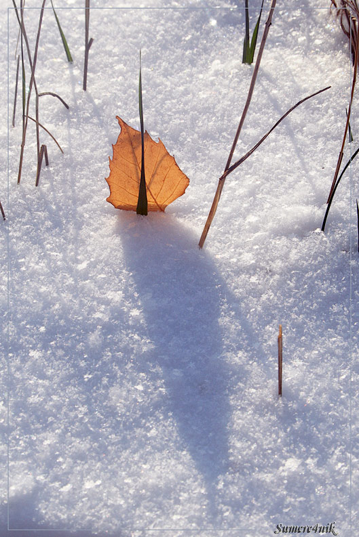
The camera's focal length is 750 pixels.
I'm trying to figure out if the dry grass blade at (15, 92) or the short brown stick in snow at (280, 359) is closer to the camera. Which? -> the short brown stick in snow
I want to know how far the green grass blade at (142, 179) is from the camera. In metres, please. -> Approximately 0.36 m.
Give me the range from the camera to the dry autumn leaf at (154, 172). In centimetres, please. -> 37 cm or so.
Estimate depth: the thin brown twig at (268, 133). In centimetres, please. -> The depth is 33 cm.
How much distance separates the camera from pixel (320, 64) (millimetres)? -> Somewhere near 442 mm.
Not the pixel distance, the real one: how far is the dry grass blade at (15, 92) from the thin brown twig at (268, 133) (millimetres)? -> Estimated: 160 mm.
